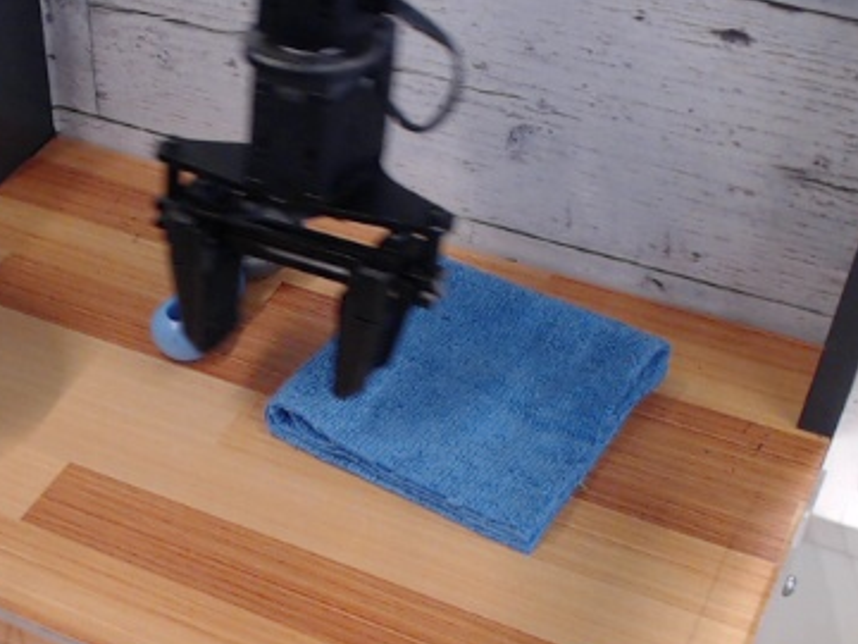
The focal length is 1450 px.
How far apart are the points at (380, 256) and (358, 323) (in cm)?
2.2
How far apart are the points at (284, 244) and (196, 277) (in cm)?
3.3
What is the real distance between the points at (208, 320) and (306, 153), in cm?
7.6
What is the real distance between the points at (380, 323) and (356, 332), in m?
0.01
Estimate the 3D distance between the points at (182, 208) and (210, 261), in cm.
2.0
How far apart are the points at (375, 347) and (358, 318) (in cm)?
1.1
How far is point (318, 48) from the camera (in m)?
0.41
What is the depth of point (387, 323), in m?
0.45
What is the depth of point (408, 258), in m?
0.45
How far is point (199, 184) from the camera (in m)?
0.47
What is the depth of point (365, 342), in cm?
45.9
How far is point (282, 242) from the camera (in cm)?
46.4
